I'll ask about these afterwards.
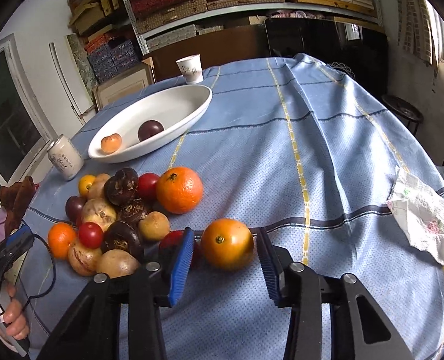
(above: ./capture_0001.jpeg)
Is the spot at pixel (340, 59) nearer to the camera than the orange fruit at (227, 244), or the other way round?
orange fruit at (227, 244)
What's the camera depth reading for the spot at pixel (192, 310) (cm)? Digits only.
10.5
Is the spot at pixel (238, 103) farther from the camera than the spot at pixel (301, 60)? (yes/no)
no
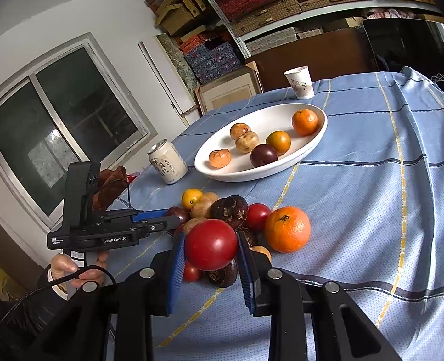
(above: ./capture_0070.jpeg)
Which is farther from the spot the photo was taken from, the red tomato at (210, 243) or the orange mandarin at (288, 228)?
orange mandarin
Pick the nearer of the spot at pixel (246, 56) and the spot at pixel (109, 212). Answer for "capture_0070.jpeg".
spot at pixel (109, 212)
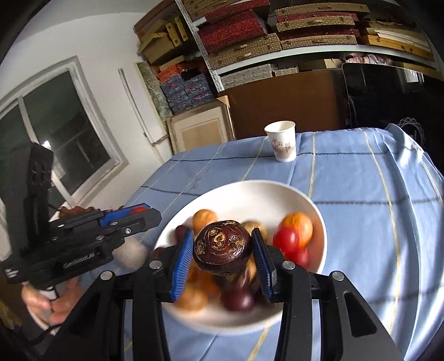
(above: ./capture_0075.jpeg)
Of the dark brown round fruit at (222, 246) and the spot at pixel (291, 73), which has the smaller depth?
dark brown round fruit at (222, 246)
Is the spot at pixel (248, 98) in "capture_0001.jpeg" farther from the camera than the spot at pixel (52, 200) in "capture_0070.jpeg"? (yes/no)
no
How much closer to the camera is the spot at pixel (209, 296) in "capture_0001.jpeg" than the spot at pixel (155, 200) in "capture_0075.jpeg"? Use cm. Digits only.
35.5
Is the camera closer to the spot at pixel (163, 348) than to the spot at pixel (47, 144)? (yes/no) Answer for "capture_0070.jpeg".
yes
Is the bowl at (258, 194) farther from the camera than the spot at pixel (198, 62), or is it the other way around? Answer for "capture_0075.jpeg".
spot at pixel (198, 62)
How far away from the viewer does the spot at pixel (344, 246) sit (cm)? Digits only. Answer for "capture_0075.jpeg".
18.1
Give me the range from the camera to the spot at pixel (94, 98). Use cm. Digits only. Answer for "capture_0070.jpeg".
119.8
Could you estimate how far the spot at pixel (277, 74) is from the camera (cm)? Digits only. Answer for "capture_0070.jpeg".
120.5
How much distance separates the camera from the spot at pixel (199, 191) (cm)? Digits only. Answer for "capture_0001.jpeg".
16.4
